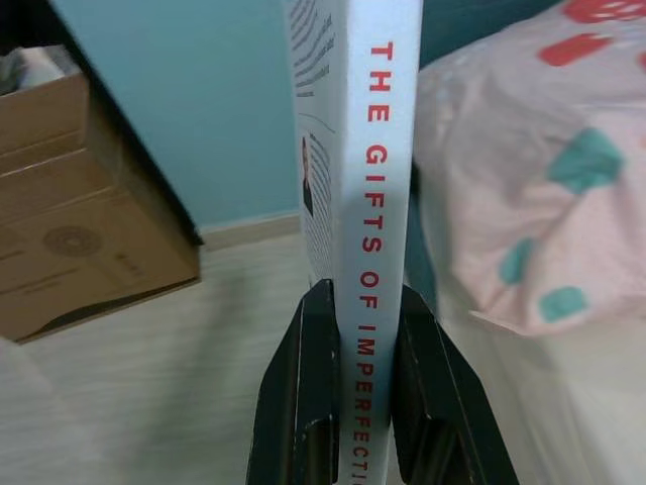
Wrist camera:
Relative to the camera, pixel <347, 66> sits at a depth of 2.6 inches.
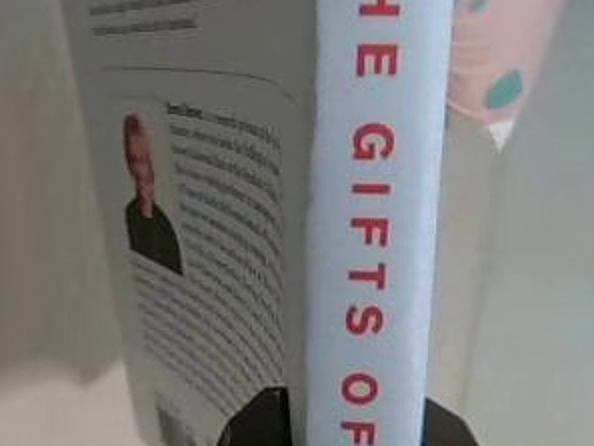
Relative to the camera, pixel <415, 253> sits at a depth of 2.8 inches.
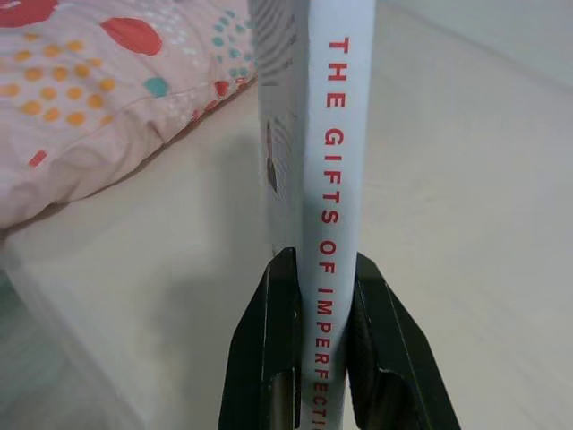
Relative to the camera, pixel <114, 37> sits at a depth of 15.4 inches.
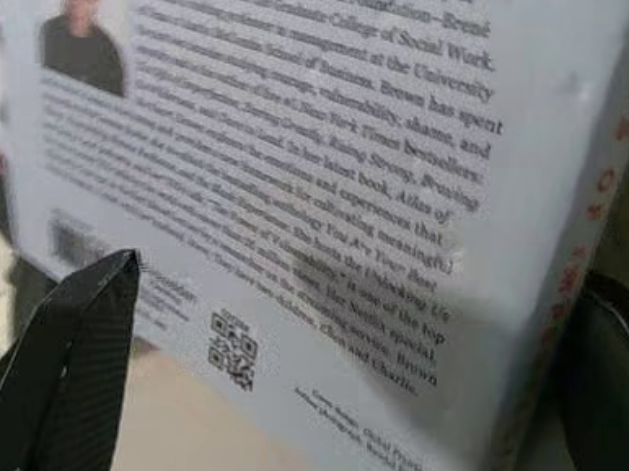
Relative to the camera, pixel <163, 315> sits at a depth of 6.1 inches.
